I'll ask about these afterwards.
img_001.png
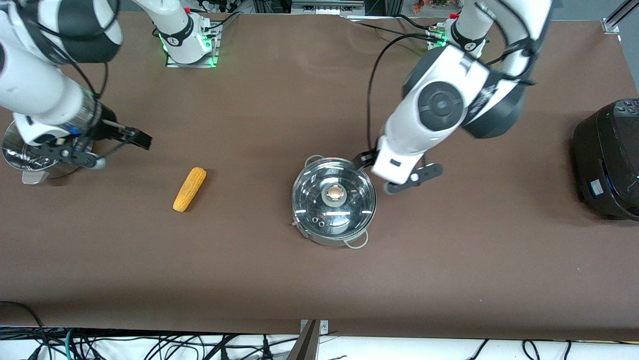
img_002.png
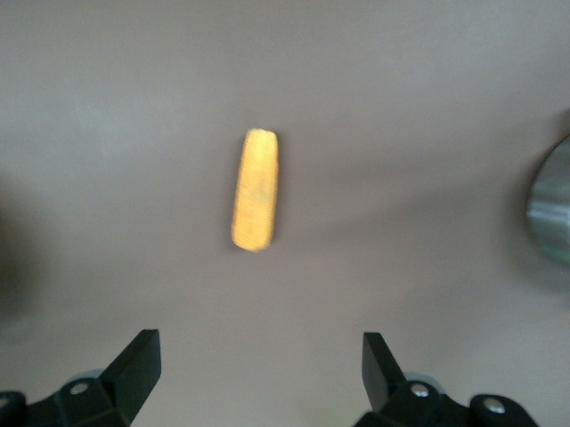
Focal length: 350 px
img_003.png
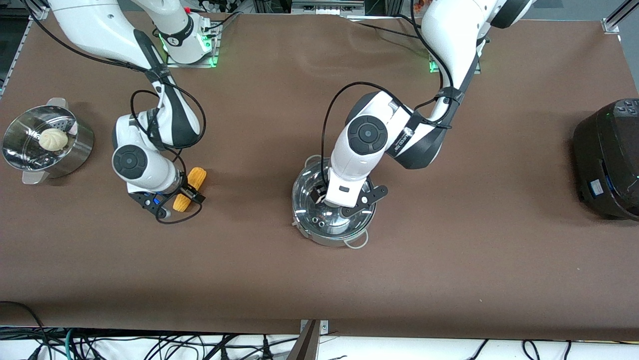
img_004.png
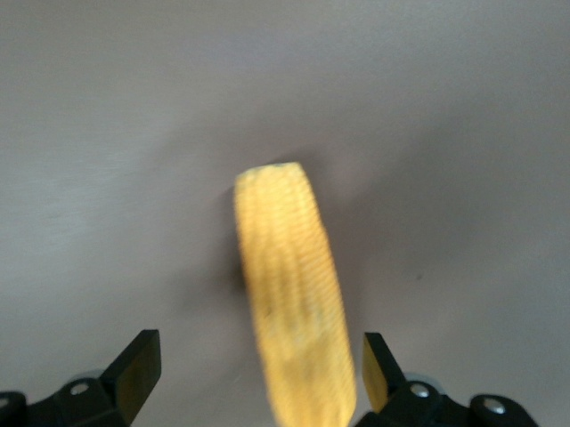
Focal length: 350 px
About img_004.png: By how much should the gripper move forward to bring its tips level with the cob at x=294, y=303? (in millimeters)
Depth-wise, along the approach, the cob at x=294, y=303 lies in front of the fingers by 13 mm.
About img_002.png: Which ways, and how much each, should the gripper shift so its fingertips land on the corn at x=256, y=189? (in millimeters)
The fingertips will meet the corn at x=256, y=189 after a gripper-frame move of 26 mm to the left, 60 mm up and 277 mm forward.
